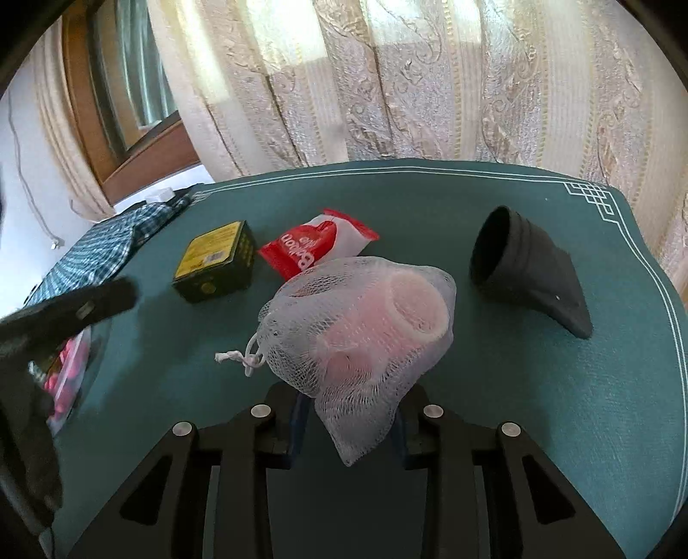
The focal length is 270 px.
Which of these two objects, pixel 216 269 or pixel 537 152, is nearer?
pixel 216 269

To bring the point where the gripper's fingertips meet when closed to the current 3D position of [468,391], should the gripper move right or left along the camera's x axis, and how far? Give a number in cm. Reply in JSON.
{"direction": "right", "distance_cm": 6.0}

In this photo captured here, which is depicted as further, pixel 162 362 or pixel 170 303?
pixel 170 303

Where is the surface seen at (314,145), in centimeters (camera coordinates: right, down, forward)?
(-4.8, -22.6, 36.6)

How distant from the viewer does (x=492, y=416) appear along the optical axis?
4.03 inches

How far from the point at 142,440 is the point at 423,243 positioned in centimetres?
26.6

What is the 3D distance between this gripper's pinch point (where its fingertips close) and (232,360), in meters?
0.08

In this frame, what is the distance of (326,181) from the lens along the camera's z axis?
340 mm

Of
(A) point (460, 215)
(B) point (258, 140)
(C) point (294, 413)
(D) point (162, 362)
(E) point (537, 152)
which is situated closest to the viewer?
(C) point (294, 413)

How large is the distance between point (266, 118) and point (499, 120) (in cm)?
33.7

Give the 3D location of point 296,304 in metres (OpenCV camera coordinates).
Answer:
(-0.017, 0.005, 0.093)

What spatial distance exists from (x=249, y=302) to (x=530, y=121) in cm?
37.8

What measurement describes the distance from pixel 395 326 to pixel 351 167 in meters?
0.33

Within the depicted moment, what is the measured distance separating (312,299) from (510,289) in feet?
0.32

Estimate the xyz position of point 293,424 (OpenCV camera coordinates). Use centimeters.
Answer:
(-1.6, 4.1, 7.2)

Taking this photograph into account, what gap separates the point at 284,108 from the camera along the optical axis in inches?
12.63

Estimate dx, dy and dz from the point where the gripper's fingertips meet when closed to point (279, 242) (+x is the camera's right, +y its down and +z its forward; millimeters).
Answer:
(-52, -74, 70)

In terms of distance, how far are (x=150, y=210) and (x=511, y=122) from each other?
1.966ft

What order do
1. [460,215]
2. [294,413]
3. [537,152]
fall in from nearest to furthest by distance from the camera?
[294,413] → [460,215] → [537,152]

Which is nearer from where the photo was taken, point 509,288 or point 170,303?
point 509,288

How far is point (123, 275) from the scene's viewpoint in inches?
12.28

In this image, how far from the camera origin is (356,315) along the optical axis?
0.295 ft

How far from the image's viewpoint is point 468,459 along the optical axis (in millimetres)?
52

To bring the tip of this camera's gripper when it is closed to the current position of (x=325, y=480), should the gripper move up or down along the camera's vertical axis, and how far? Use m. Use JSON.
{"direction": "down", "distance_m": 0.053}

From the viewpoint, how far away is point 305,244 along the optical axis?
0.19 meters

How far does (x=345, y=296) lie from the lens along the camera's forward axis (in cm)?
9.3

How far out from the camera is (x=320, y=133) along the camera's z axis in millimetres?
346
